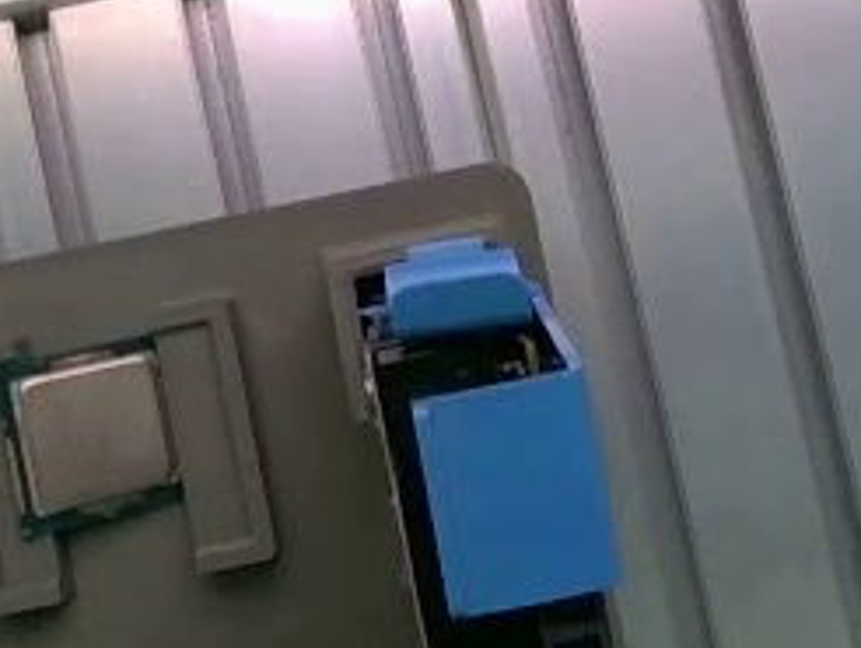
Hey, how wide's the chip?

0.03 m.

